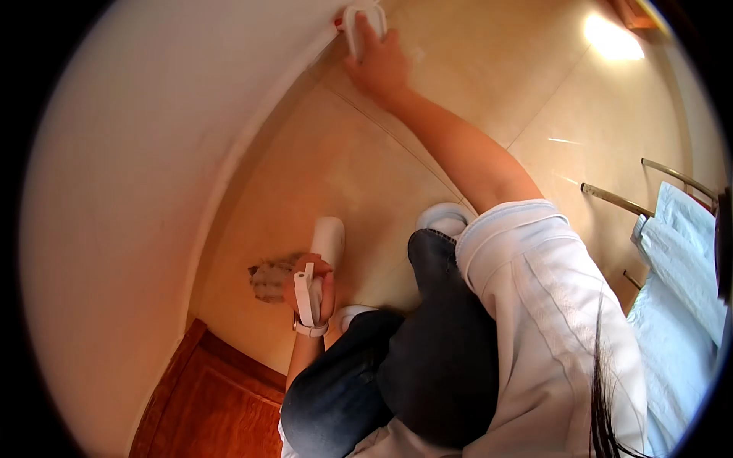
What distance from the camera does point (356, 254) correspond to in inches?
19.73

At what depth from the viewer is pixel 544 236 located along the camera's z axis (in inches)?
5.74

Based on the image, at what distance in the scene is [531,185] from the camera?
19.1 cm

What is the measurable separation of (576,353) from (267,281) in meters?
0.509

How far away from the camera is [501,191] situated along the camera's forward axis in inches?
7.98

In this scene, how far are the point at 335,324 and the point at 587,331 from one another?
529mm

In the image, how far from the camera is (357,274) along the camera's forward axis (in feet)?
1.697

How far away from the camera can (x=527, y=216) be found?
0.146m

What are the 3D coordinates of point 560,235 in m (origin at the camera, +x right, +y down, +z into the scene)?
(0.144, -0.007, 0.143)

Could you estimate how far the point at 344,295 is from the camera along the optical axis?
0.531m

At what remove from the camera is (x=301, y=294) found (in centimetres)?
24.9

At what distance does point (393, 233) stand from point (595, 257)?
655mm

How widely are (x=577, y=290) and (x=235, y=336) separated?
80.8 centimetres

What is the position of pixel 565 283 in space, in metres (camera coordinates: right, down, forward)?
(0.127, 0.026, 0.118)

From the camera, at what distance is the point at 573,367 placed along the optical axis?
7.6cm

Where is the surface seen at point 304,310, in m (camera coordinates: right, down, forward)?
(-0.086, 0.078, 0.259)
